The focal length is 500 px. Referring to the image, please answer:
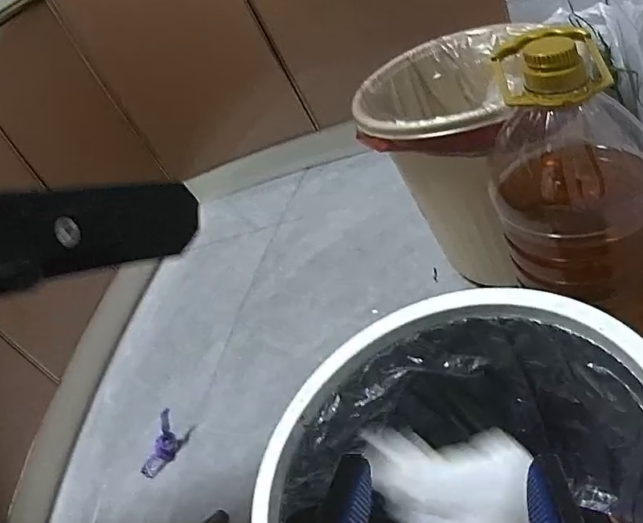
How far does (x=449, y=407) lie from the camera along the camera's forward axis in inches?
12.67

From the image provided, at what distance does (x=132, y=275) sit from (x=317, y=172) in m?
0.490

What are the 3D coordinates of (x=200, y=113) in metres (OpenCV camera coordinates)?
(-0.292, -0.343, 1.101)

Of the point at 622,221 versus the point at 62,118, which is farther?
the point at 62,118

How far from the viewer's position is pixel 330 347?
0.707 metres

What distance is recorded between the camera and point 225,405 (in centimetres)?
73.3

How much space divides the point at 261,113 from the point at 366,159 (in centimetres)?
25.6

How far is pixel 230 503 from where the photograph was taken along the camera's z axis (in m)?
0.599

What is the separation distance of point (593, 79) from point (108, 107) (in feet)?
3.615

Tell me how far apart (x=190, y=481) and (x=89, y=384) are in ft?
1.420

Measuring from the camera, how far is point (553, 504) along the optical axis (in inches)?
3.38

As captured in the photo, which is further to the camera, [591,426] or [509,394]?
[509,394]

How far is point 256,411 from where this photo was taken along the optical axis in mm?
690

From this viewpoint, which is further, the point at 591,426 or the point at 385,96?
the point at 385,96

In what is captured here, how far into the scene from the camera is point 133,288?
1.119 meters

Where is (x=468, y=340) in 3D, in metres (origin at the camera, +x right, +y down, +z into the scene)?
(0.092, 0.049, 0.298)

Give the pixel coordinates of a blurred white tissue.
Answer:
(465, 520)

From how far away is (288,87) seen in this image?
0.997 meters
